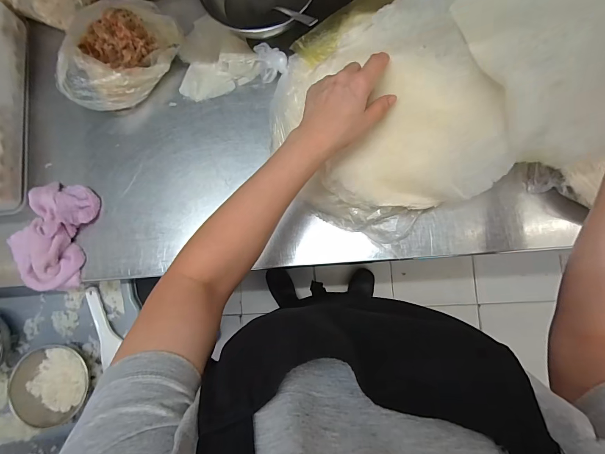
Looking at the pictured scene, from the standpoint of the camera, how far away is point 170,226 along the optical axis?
0.507 metres

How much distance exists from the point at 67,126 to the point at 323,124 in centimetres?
45.7

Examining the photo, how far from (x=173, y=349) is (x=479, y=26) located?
0.432 m

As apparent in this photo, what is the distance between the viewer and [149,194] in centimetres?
51.5

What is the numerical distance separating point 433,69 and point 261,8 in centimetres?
29.2

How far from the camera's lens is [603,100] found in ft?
1.049

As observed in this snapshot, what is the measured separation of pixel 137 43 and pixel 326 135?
37.9 cm

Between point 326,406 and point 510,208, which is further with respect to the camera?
point 510,208

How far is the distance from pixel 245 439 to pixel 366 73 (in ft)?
1.155

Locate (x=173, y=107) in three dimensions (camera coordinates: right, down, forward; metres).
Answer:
(-0.211, -0.194, 0.530)

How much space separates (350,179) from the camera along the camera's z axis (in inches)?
16.98

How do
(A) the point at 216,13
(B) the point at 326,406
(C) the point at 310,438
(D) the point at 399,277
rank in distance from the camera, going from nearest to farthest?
(C) the point at 310,438, (B) the point at 326,406, (A) the point at 216,13, (D) the point at 399,277

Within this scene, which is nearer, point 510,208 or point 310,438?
point 310,438

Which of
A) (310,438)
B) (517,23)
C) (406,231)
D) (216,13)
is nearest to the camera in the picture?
(310,438)

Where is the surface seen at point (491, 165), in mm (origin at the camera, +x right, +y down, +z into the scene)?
(221, -72, 396)

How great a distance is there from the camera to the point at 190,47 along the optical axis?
52.6 centimetres

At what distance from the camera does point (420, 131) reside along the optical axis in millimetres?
410

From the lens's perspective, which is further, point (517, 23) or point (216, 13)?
point (216, 13)

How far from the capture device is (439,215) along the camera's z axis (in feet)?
1.532

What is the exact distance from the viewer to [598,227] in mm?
328

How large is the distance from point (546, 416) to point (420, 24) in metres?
0.391

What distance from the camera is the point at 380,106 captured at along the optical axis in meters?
0.395

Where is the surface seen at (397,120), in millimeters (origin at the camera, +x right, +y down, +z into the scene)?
(117, -132, 414)
